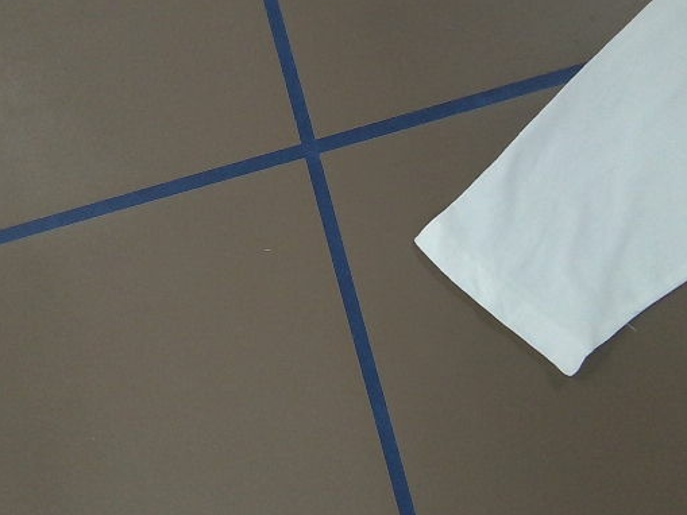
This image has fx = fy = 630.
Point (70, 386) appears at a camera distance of 43.0 cm.
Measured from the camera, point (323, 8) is 43.1 cm away.
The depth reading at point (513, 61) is 41.7 cm.
